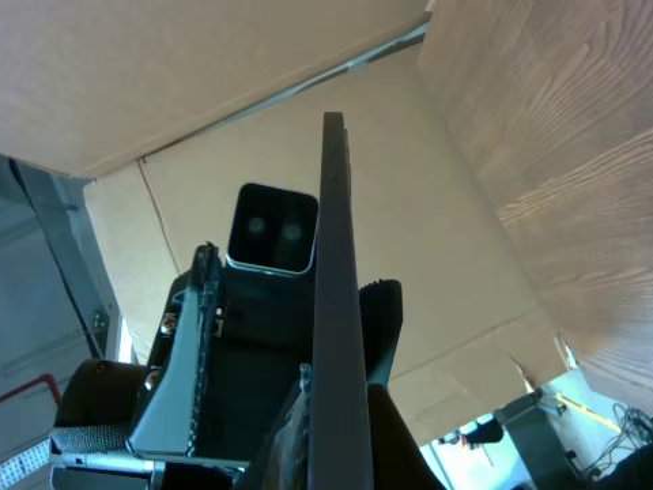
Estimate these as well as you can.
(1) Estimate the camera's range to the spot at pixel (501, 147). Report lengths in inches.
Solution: About 30.6in.
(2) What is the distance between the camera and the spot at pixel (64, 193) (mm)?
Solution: I'd estimate 3439mm.
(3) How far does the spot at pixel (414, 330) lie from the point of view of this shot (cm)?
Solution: Looks like 92.1cm.
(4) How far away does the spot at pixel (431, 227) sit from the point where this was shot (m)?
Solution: Approximately 0.946m.
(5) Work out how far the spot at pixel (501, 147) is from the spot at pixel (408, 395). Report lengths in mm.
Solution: 523mm
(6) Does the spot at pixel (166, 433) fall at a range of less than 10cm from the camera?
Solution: No.
